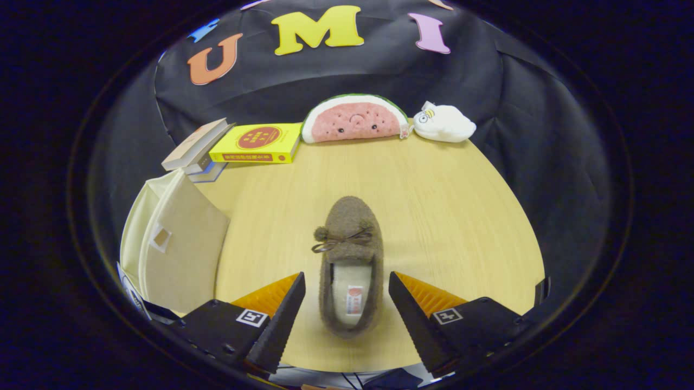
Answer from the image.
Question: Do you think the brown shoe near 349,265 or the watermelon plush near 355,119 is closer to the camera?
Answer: brown shoe

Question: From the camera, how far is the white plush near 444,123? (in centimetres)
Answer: 41.6

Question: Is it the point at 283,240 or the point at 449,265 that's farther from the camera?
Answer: point at 283,240

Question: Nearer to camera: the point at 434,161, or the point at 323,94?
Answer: point at 434,161

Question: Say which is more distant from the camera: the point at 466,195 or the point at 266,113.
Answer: point at 266,113

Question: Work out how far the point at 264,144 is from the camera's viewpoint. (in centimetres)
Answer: 41.6

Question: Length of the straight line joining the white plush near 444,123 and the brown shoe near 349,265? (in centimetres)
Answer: 49.3

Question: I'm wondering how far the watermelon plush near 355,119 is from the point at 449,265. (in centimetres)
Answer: 43.4

